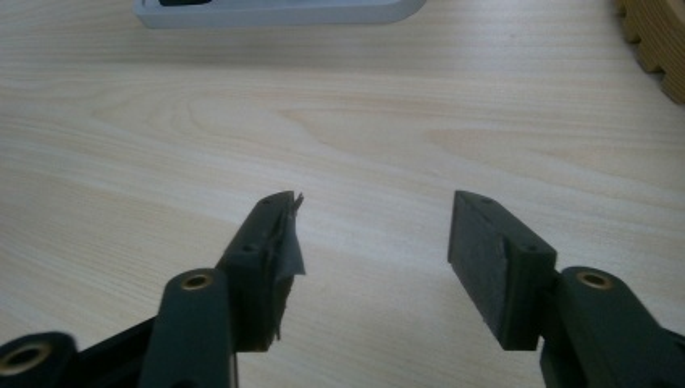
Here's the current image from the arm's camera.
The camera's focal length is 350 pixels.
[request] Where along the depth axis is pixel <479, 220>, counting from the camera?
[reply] The camera is 8.6 centimetres from pixel <479, 220>.
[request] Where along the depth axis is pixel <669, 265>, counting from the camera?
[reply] The camera is 11.7 centimetres from pixel <669, 265>.
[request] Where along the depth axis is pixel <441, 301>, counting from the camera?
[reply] The camera is 13.3 centimetres from pixel <441, 301>.
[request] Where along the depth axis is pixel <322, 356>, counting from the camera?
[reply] The camera is 13.8 centimetres from pixel <322, 356>.
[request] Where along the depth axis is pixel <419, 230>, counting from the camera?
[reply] The camera is 14.7 centimetres from pixel <419, 230>.
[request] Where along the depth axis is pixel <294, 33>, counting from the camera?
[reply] The camera is 22.6 centimetres from pixel <294, 33>.
